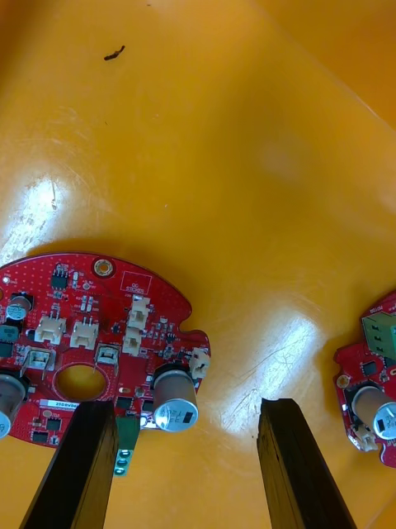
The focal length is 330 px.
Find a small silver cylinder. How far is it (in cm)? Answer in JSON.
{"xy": [175, 402], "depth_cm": 11.1}
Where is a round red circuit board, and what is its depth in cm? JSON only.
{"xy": [61, 293], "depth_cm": 10.8}
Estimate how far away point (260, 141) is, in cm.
11.9
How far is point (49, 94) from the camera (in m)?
0.105
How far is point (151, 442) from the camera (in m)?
0.143
